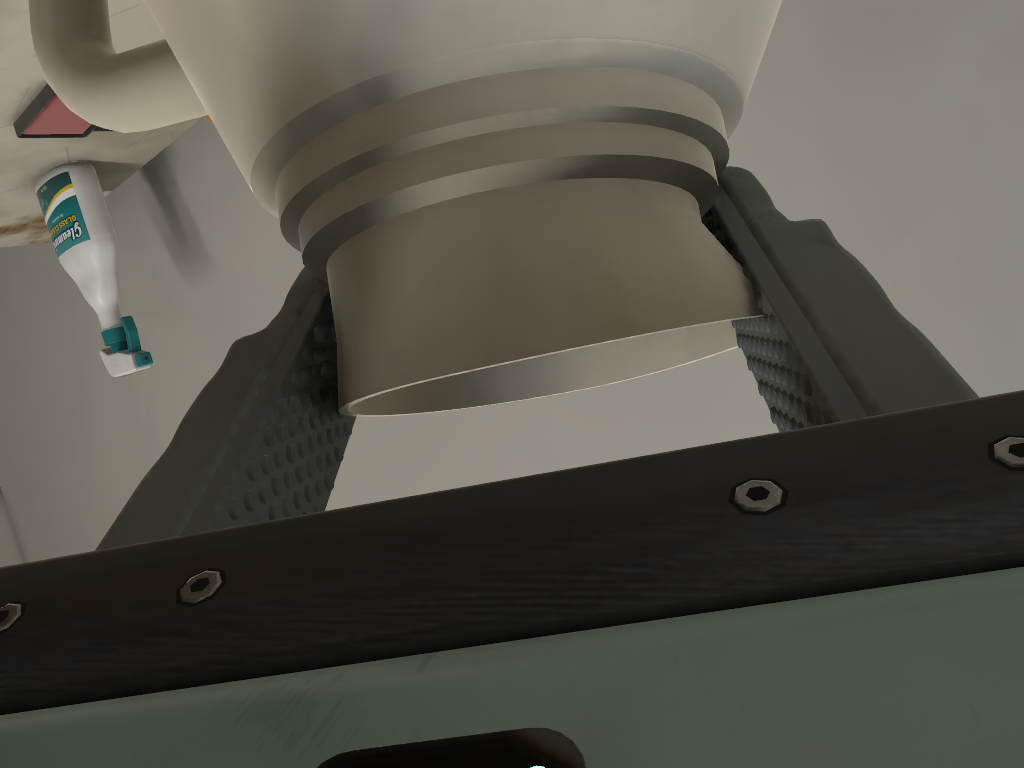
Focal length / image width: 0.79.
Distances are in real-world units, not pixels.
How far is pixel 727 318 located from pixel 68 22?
176 millimetres

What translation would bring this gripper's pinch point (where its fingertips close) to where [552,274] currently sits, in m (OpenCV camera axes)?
(0.002, 0.011, -0.065)

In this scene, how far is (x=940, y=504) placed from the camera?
0.063 m

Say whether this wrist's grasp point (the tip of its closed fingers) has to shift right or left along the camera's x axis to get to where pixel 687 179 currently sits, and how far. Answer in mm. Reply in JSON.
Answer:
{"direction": "right", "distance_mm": 25}

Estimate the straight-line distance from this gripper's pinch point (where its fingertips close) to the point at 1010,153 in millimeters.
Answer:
498

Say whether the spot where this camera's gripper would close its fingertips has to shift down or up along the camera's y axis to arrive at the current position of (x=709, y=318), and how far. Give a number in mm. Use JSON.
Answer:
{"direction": "down", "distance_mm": 18}

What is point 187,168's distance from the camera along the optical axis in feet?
3.734

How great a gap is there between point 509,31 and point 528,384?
0.090m

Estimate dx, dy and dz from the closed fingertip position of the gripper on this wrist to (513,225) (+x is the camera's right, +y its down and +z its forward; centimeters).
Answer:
(-0.4, 0.4, -6.4)

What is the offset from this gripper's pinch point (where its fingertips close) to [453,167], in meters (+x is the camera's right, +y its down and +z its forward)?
(-0.012, -0.004, -0.066)

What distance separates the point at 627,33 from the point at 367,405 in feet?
0.276

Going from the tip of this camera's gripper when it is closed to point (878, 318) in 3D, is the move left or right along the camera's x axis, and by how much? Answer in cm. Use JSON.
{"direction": "right", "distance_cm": 4.4}

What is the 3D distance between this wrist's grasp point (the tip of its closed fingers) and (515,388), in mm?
29

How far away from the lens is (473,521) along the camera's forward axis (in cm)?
7.4

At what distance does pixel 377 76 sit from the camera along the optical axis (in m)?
0.114

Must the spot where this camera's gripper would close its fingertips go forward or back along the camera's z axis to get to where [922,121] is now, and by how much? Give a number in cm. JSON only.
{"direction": "forward", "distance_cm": 38.3}

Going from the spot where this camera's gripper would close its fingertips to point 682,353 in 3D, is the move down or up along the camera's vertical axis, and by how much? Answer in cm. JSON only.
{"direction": "down", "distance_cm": 2.1}

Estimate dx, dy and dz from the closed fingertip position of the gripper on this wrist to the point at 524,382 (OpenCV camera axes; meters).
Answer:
(-0.001, 0.027, 0.004)

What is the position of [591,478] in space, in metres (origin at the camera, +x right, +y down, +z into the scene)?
(0.007, 0.009, 0.075)

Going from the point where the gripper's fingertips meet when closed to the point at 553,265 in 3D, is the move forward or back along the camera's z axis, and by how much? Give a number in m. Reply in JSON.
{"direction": "back", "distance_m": 0.064}
